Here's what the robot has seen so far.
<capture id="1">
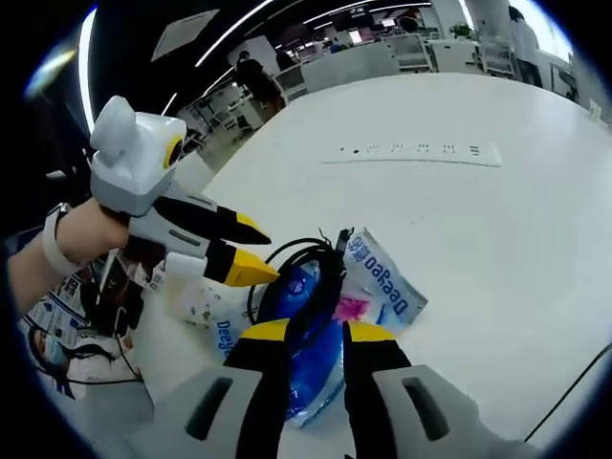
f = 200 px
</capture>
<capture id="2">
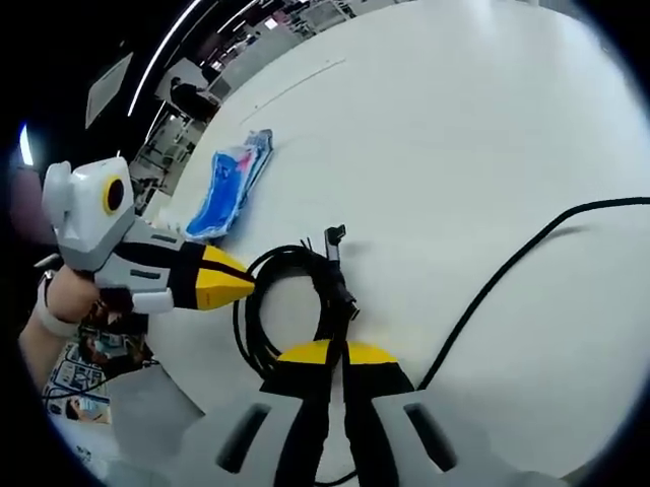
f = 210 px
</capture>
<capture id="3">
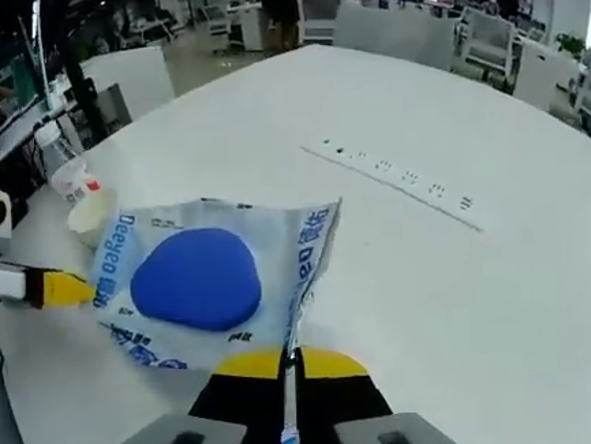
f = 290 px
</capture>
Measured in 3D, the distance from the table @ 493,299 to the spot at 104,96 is 2242 mm.
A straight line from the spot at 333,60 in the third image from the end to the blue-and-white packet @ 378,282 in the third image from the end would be 1000 mm long.
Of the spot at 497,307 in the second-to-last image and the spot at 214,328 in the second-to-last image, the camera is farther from the spot at 214,328 in the second-to-last image.
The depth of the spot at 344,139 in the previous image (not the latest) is 193 mm.
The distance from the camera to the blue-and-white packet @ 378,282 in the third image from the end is 164 mm.
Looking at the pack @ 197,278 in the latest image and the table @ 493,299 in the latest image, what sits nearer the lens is the pack.
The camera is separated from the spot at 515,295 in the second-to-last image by 83 mm.
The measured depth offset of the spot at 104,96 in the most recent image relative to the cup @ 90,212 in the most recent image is 1283 mm.
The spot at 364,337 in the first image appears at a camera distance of 84 mm.
